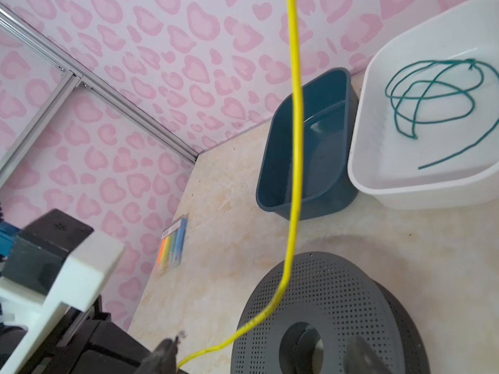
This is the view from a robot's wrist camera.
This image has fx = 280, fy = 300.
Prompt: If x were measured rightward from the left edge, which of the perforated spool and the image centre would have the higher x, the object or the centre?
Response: The object.

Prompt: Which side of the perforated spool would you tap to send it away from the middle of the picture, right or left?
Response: Left.

